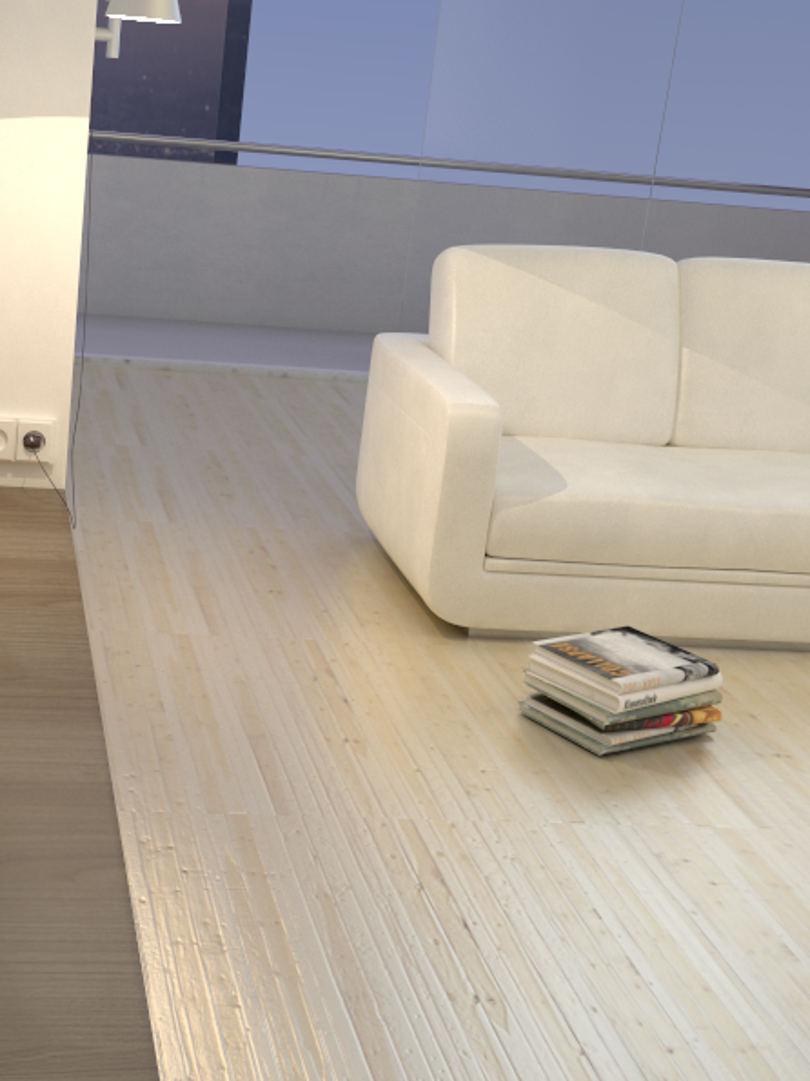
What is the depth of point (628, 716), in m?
3.317
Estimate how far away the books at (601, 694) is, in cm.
332.0
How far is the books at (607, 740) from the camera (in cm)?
335.0
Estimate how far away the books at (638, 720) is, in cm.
334.5
